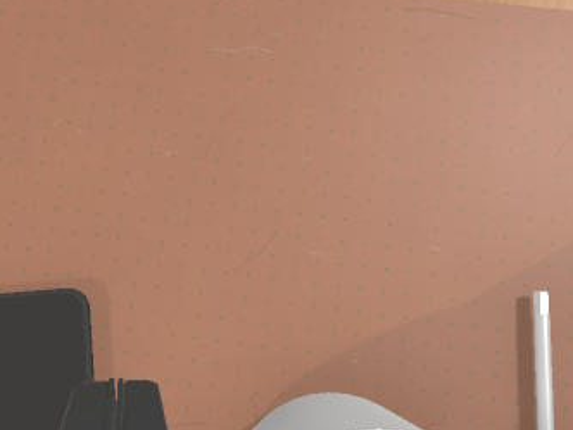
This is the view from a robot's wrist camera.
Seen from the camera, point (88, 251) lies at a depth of 338 mm.
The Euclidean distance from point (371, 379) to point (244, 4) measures 186 mm.
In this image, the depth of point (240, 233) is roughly 345 mm.
